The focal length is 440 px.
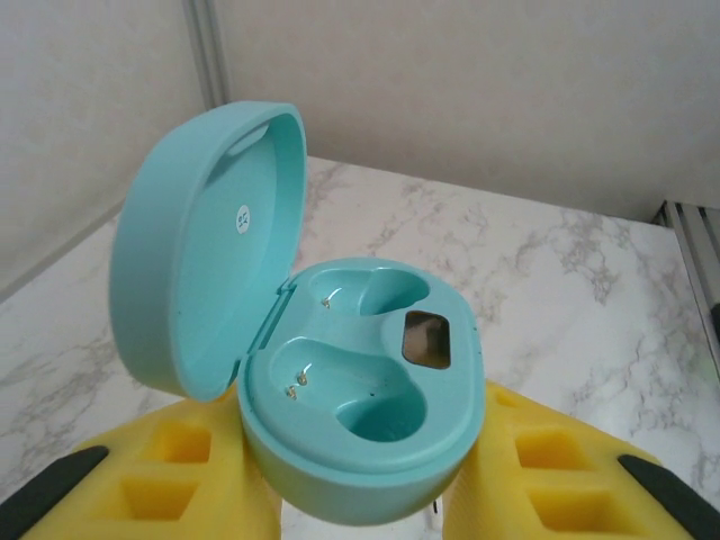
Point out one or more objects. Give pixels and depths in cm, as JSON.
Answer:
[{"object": "open teal charging case", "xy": [371, 383], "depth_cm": 7.6}]

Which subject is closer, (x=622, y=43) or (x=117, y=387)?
(x=117, y=387)

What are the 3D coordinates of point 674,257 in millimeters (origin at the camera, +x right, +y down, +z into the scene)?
(393, -16, 540)

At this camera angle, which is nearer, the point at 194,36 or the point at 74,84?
the point at 74,84

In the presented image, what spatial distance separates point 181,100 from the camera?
71.1 cm

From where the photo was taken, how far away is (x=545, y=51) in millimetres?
572

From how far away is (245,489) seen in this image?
0.063 metres

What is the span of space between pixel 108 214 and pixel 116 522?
643mm

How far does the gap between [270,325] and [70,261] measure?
0.537m

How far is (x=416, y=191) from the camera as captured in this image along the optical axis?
0.640 m

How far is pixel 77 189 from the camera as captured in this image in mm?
561

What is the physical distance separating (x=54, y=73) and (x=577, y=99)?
65.1 centimetres

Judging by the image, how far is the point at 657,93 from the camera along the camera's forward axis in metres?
0.558

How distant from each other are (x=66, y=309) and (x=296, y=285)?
1.536 feet

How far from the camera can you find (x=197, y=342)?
3.04 inches

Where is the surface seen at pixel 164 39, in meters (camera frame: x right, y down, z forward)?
(-0.283, -0.338, 0.643)

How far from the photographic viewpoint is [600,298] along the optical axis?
48.4 cm

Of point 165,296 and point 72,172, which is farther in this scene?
point 72,172
